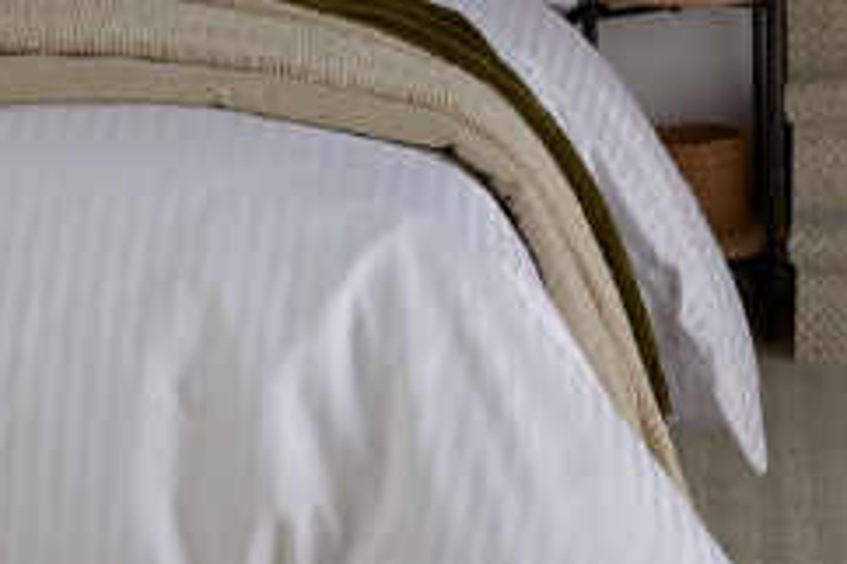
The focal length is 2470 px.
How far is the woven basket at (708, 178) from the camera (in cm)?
403.5
